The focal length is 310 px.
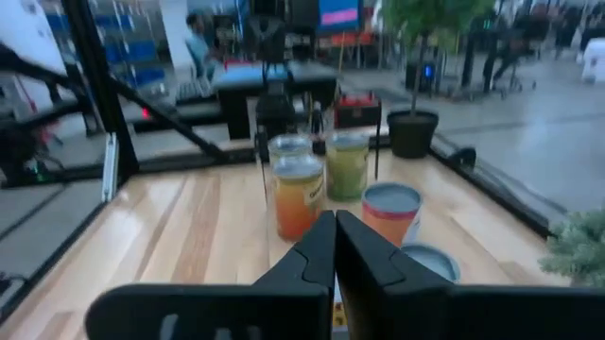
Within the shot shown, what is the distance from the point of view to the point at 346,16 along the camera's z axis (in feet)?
3.517

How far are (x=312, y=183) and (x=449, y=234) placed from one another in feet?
0.779

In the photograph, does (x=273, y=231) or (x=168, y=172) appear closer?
(x=273, y=231)

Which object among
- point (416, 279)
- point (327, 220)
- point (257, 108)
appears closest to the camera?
point (416, 279)

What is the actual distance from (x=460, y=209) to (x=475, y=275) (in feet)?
0.518

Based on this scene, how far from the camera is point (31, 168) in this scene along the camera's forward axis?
1012 millimetres

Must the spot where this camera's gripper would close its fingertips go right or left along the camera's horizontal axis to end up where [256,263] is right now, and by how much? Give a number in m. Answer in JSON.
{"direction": "left", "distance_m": 0.085}

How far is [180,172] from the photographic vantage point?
72.7cm

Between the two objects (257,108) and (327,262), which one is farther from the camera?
(257,108)

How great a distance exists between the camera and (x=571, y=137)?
9.525 ft

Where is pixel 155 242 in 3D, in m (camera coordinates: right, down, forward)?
(-0.249, 0.116, 0.484)

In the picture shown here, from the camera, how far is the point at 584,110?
337.2 centimetres

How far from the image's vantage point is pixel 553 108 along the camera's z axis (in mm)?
3487

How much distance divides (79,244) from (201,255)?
0.221 metres

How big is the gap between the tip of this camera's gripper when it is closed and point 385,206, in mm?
277

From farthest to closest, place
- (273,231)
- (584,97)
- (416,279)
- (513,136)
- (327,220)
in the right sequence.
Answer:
(584,97)
(513,136)
(273,231)
(327,220)
(416,279)

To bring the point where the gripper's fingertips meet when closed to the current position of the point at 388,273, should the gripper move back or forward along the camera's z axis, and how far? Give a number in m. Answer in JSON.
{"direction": "back", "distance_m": 0.048}

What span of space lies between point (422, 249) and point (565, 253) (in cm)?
14.9

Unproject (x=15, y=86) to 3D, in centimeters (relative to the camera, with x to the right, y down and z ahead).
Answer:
(-208.3, -59.7, 211.5)

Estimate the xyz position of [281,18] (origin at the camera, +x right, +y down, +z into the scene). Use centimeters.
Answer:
(-5.1, -28.3, 55.6)

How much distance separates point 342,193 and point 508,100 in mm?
4262

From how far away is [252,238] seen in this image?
0.480 m

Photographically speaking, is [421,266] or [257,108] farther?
[257,108]

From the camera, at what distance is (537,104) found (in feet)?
11.844

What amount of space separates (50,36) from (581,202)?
5.089 metres

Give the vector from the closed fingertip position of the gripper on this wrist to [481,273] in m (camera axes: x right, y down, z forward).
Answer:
(0.212, 0.114, 0.275)

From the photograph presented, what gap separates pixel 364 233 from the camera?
0.081 metres
